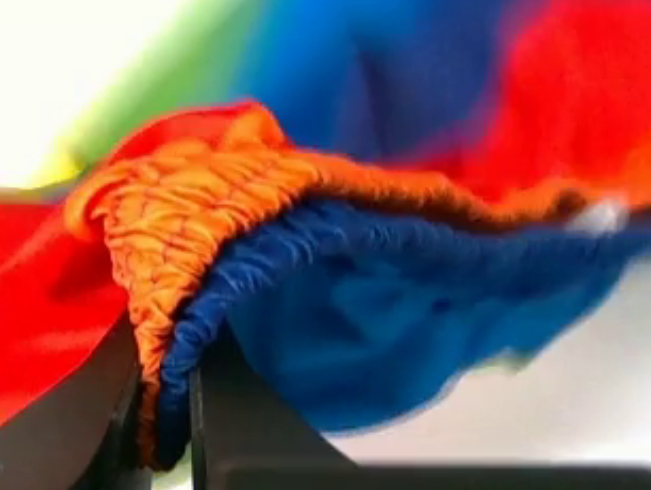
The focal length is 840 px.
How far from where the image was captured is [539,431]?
1.304 feet

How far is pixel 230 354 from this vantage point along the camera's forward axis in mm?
113

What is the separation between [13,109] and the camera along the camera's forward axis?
21.42 inches

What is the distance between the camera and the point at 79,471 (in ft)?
0.233

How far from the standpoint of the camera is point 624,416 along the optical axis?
404mm

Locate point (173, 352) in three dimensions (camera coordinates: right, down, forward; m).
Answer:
(-0.020, 0.014, 0.110)

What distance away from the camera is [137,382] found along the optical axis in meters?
0.102

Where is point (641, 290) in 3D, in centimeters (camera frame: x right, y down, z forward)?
(13.2, 1.9, 37.3)

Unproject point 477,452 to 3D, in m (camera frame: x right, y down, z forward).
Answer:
(0.069, 0.095, 0.399)

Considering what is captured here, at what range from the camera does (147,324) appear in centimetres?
11.5

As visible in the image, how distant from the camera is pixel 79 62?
0.521 meters

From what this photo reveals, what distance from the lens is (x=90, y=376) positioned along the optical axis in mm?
101

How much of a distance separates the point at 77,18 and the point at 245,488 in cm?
53.4
